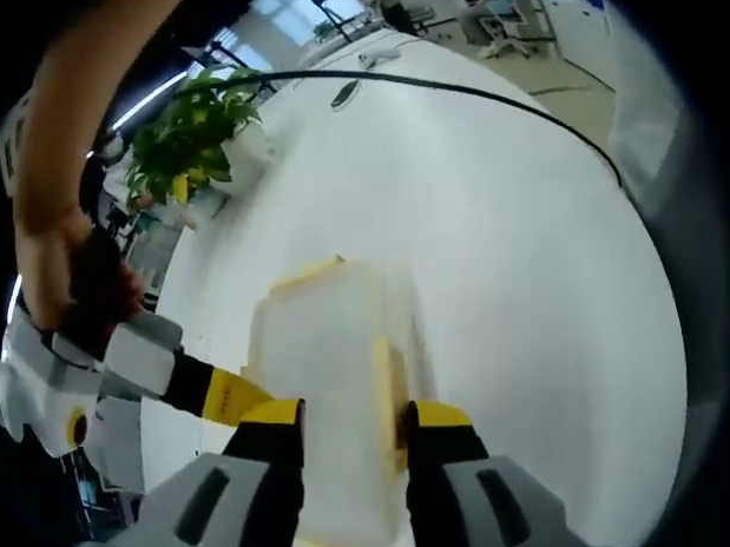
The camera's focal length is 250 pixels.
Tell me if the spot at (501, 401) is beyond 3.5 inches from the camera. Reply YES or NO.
YES.
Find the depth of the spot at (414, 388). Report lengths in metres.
Approximately 0.160 metres.
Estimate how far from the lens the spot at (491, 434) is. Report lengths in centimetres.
Approximately 11.9 centimetres.
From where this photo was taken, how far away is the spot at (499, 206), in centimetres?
Approximately 18.3 centimetres.
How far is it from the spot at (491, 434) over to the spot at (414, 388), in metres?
Approximately 0.065 metres.
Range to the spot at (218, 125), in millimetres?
Approximately 368 millimetres.
